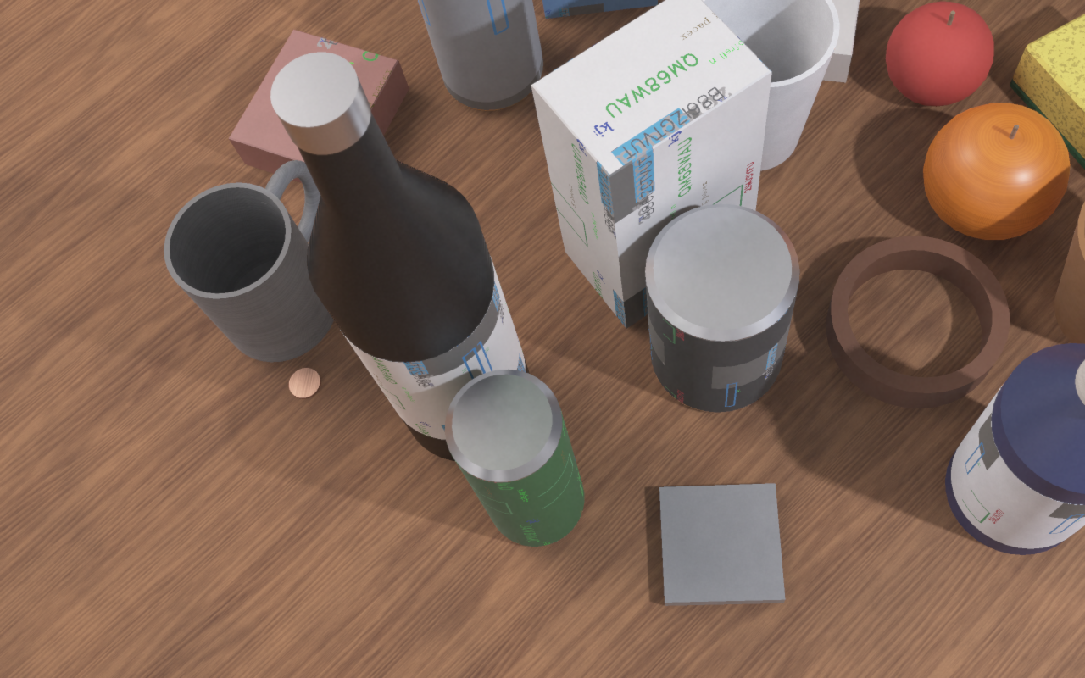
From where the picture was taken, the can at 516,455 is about 50 cm away.
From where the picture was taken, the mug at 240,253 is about 68 cm away.
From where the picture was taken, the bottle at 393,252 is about 45 cm away.
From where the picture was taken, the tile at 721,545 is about 60 cm away.
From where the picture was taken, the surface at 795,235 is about 67 cm away.
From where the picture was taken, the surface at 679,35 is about 53 cm away.
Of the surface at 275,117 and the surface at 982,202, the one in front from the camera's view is the surface at 982,202.
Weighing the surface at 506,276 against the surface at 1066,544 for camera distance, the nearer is the surface at 1066,544.
